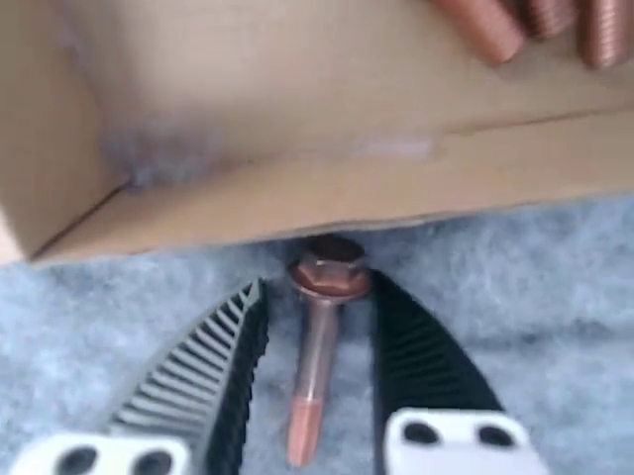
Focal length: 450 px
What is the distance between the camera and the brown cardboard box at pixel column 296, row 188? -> It's roughly 3.4 inches from the lens.
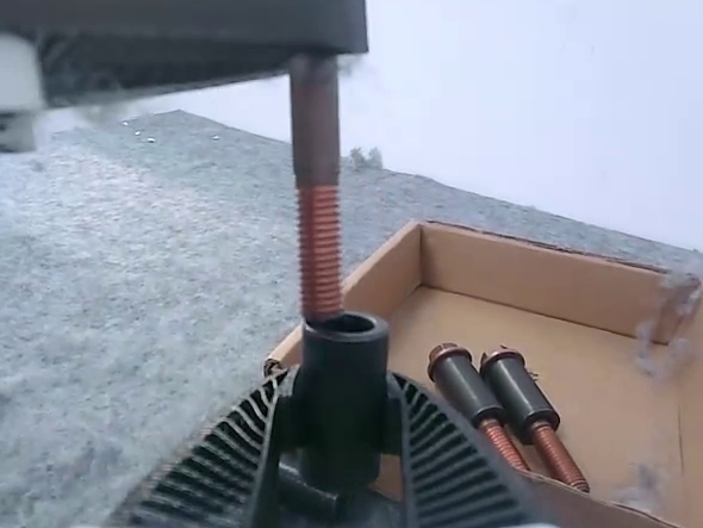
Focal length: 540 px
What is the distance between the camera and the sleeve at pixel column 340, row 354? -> It's roughly 4.3 inches from the lens.
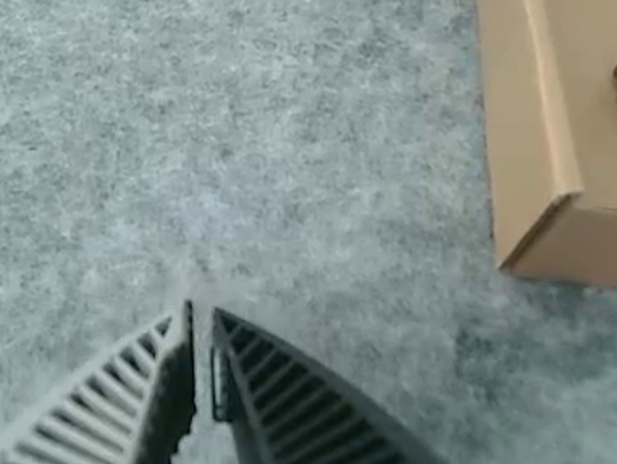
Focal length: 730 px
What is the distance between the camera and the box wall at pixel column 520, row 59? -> It's roughly 7.3 inches from the lens.
